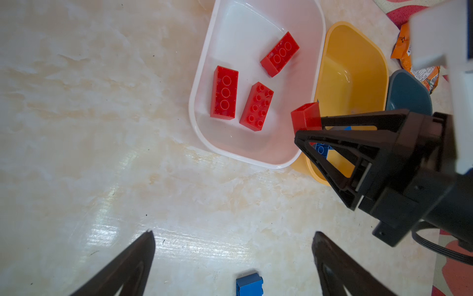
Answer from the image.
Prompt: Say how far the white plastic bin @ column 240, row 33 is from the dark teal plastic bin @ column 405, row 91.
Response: 38 cm.

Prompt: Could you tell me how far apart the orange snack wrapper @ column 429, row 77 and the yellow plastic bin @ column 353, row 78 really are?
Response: 29 cm.

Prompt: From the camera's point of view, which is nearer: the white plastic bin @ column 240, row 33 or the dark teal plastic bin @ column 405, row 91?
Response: The white plastic bin.

